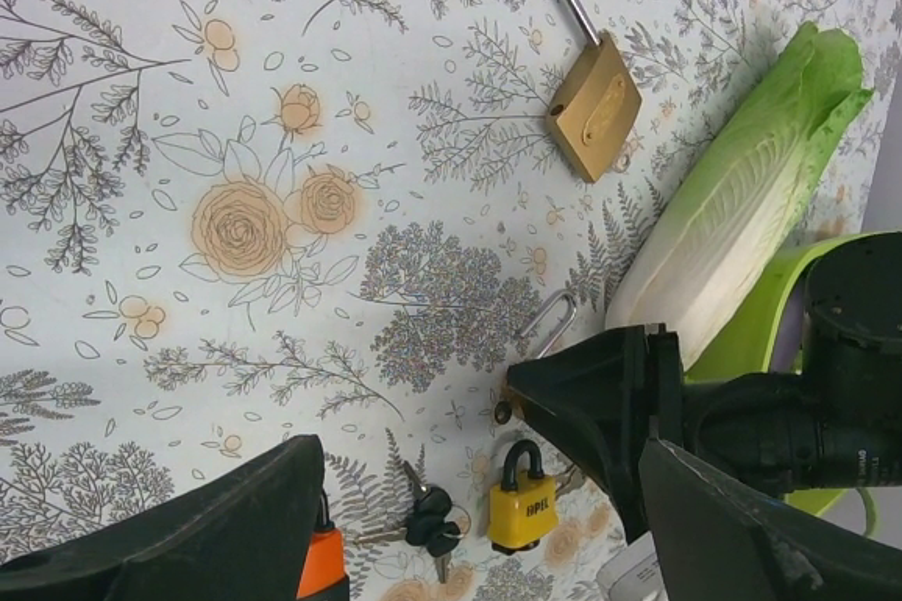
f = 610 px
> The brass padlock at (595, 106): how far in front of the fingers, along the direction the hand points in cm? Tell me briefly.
That'd be 25.6 centimetres.
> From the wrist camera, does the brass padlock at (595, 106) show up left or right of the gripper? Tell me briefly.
Looks like right.
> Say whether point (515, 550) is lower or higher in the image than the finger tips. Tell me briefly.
Point (515, 550) is lower in the image.
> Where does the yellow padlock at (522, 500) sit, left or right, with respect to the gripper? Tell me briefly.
Right.
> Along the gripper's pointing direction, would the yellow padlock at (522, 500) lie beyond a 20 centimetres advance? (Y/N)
N
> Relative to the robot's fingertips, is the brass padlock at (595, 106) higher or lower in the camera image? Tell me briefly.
In the camera image, the brass padlock at (595, 106) appears higher than the robot's fingertips.
